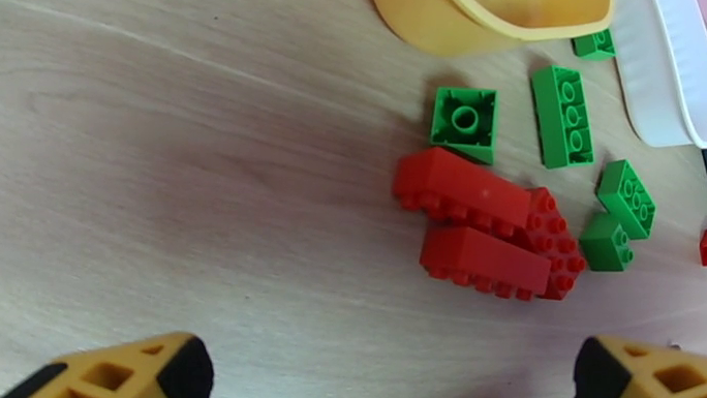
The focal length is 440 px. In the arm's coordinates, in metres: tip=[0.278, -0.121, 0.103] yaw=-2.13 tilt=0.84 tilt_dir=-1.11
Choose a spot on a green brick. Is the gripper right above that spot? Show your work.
Green brick: pixel (565, 138)
Where the gripper would land: (276, 308)
Gap right in the picture ≈ 0.166 m
Gap up in the picture ≈ 0.090 m
Picture right, in the arm's axes = (cos(yaw), sin(yaw)) = (cos(-2.13), sin(-2.13)) = (-0.531, -0.848)
Picture up, in the arm's axes = (-sin(yaw), cos(yaw)) = (0.848, -0.531)
Move = gap right × picture right + gap up × picture up = 0.166 × (-0.531, -0.848) + 0.090 × (0.848, -0.531) = (-0.012, -0.189) m
Goal = tip + move = (0.278, -0.121) + (-0.012, -0.189) = (0.266, -0.310) m
Distance to move = √((-0.012)² + (-0.189)²) = 0.189 m
Lined up (within 0.02 m)? 0.189 ≥ 0.02, so no
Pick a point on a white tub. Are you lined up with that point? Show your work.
White tub: pixel (666, 63)
Where the gripper would land: (276, 308)
Gap right in the picture ≈ 0.277 m
Gap up in the picture ≈ 0.159 m
Picture right, in the arm's axes = (cos(yaw), sin(yaw)) = (cos(-2.13), sin(-2.13)) = (-0.531, -0.848)
Picture up, in the arm's axes = (-sin(yaw), cos(yaw)) = (0.848, -0.531)
Move = gap right × picture right + gap up × picture up = 0.277 × (-0.531, -0.848) + 0.159 × (0.848, -0.531) = (-0.012, -0.319) m
Goal = tip + move = (0.278, -0.121) + (-0.012, -0.319) = (0.266, -0.440) m
Distance to move = √((-0.012)² + (-0.319)²) = 0.319 m
Lined up (within 0.02 m)? 0.319 ≥ 0.02, so no
